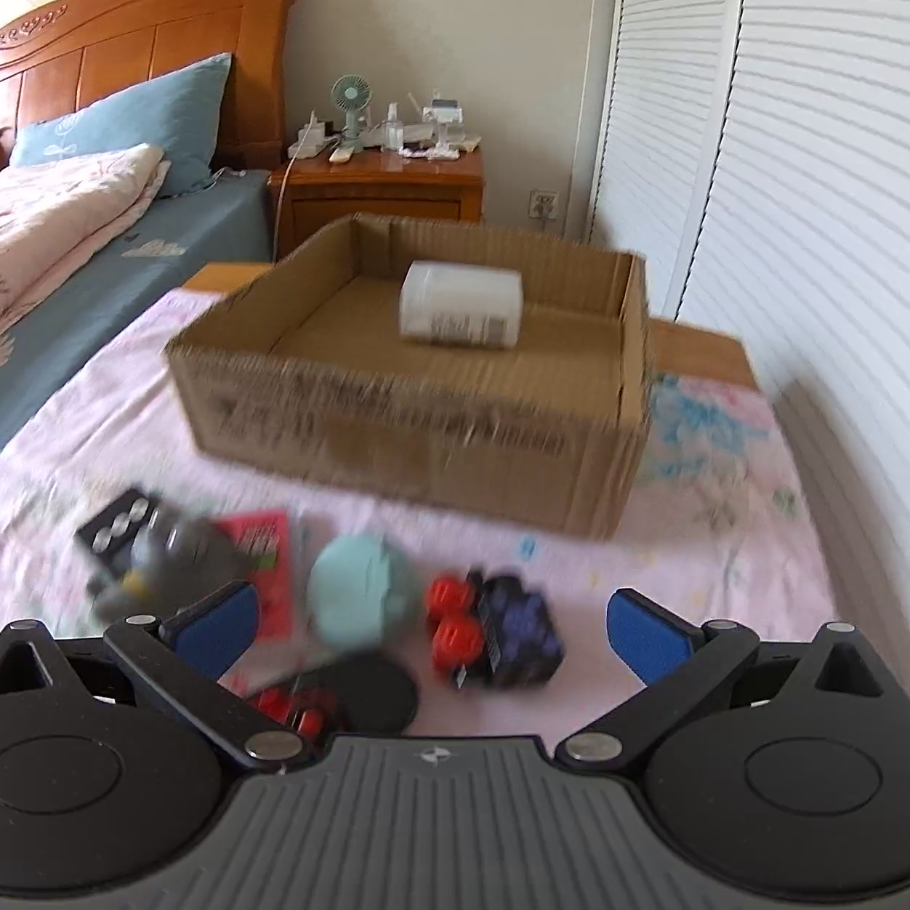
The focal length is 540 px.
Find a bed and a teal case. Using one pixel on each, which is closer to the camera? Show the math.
Bed: at (18, 256), depth ~ 62.6 cm
Teal case: at (363, 587), depth ~ 23.0 cm
Depths: 23.0 < 62.6
Closer to the camera: teal case
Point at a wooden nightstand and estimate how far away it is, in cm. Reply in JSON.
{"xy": [381, 184], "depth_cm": 104.8}
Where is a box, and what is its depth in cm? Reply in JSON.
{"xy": [425, 431], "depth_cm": 25.0}
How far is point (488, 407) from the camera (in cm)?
23.1
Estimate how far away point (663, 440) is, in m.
0.333
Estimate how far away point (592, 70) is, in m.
1.125
